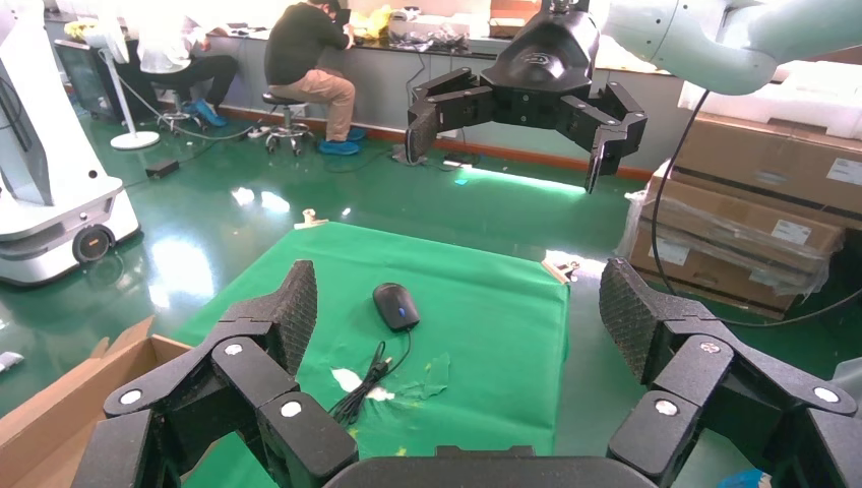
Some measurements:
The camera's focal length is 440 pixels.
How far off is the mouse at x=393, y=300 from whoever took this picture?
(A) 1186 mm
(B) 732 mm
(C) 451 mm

B

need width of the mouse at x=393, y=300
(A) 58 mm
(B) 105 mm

A

